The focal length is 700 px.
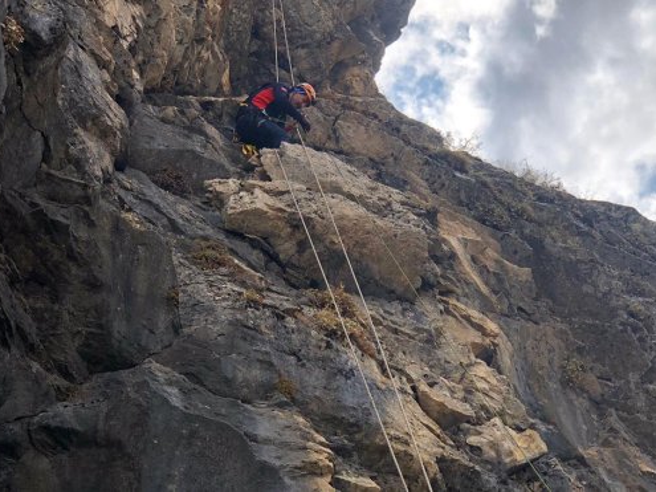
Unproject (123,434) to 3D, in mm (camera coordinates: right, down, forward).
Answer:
(-2090, 1927, 7225)

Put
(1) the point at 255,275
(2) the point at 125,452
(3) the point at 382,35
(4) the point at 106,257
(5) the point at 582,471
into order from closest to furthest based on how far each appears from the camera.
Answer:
(2) the point at 125,452 → (4) the point at 106,257 → (1) the point at 255,275 → (5) the point at 582,471 → (3) the point at 382,35

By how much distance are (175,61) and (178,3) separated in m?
1.25

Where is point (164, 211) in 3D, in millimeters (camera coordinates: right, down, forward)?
(-2583, -546, 11176)

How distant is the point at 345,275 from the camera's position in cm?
1263

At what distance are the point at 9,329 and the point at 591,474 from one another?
34.9 ft

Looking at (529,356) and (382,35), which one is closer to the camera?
(529,356)

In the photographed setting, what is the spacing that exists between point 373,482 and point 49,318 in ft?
13.6

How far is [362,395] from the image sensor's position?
943 centimetres

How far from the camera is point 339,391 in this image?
9.31 metres

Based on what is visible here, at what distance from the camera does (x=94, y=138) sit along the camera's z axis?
34.9 ft

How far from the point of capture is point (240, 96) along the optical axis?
19.8 meters

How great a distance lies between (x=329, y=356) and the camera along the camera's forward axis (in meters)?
9.77

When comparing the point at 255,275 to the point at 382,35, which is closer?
the point at 255,275

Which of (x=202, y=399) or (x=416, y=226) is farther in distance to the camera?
(x=416, y=226)

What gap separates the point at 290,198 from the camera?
12.9 meters

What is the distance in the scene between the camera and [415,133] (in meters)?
22.2

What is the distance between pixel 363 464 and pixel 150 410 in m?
2.79

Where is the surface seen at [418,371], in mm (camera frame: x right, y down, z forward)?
(1456, 2033, 11345)

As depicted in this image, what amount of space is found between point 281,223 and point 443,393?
157 inches

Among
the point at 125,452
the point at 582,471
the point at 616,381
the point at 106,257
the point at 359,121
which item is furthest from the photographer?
the point at 359,121

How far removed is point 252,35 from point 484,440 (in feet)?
47.8

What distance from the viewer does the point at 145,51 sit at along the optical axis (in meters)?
14.5
